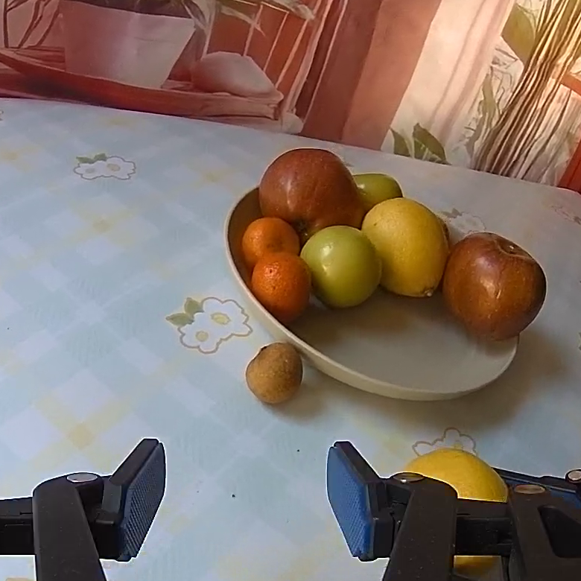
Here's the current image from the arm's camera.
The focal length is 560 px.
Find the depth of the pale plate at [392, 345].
317 millimeters

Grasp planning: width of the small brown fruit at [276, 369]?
26 millimeters

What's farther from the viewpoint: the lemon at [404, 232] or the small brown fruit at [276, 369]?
The lemon

